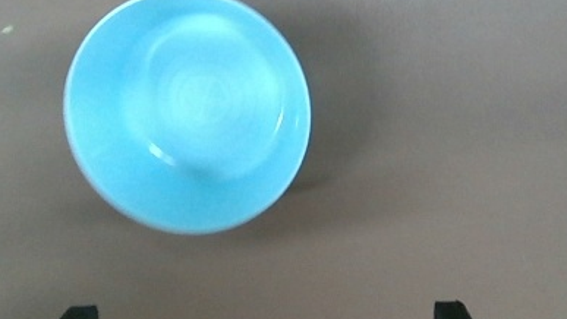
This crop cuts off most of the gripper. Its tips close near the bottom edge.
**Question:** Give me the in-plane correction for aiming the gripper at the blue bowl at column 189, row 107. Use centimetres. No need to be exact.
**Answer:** 5 cm to the left, then 4 cm up

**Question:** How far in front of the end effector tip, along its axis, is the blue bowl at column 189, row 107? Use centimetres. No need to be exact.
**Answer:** 16 cm

